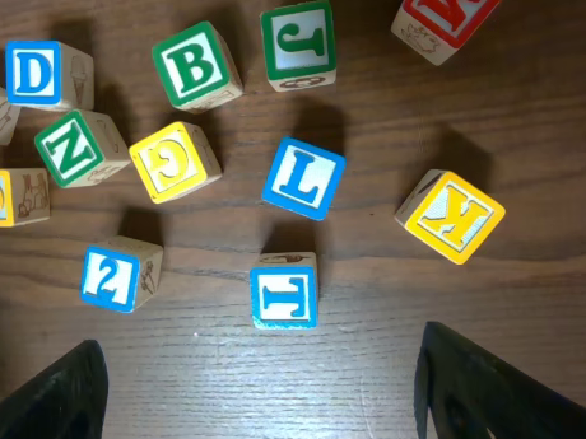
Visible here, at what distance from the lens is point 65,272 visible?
232 mm

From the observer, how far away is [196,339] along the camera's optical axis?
23.1cm

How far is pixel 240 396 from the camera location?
233 mm

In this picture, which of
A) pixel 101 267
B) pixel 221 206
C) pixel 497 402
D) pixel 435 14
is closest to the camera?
pixel 497 402

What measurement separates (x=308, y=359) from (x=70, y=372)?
167 mm

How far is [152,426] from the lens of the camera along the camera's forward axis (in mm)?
241

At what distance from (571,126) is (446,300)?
0.099 m

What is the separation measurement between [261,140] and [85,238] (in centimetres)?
11.7

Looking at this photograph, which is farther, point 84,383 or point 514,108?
point 514,108

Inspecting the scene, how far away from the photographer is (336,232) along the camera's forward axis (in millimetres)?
217

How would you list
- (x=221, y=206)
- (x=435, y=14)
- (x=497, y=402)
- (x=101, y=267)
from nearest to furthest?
(x=497, y=402) < (x=435, y=14) < (x=101, y=267) < (x=221, y=206)

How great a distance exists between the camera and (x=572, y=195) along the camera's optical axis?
0.206 m

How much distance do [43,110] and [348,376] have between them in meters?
0.225

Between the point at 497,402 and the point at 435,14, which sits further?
the point at 435,14

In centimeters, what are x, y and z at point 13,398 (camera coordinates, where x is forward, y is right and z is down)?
(6.5, -4.8, 3.1)

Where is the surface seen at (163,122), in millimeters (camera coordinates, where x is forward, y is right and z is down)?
(215, -70, -52)

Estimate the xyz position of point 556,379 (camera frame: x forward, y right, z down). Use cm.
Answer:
(21.8, 13.0, 8.0)

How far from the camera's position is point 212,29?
179 millimetres

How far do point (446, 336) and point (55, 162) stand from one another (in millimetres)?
188

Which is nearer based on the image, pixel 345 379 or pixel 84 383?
pixel 84 383

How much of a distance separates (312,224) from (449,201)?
67 millimetres

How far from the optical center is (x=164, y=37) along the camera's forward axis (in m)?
0.210

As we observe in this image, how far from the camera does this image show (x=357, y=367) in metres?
0.226
